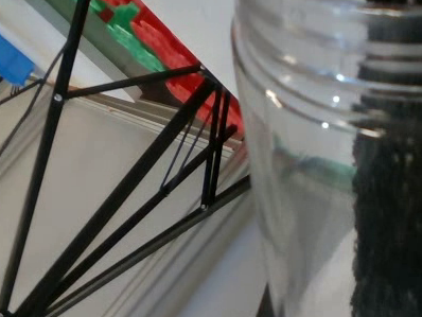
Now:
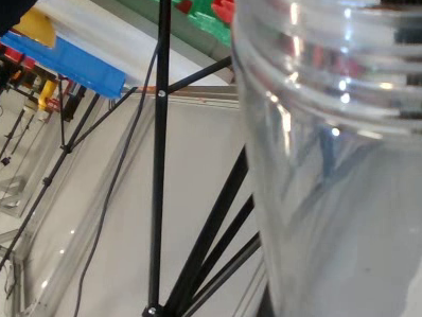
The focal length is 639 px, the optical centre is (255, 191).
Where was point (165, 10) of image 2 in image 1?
[80, 14]
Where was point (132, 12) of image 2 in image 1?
[50, 7]
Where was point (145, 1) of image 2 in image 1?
[65, 0]
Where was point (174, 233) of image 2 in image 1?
[49, 236]
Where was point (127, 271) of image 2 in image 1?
out of view
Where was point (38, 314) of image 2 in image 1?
out of view
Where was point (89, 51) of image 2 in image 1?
[1, 32]
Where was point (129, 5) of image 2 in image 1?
[49, 0]
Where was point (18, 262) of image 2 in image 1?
out of view
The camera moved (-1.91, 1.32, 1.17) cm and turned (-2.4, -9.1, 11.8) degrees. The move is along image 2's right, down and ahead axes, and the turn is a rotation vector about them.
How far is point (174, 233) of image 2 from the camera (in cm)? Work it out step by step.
Match in image 1: (49, 236)
Lens distortion: small
Corrected for the turn = (49, 236) rotated by (2.4, 9.1, -11.8) degrees = (166, 238)
Disparity in x = 166 − 174 = -8 px, too small to triangulate
Depth ≈ 189.6 cm
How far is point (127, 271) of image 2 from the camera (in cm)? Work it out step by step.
Match in image 1: out of view, so can't triangulate
Depth ≈ 247.3 cm
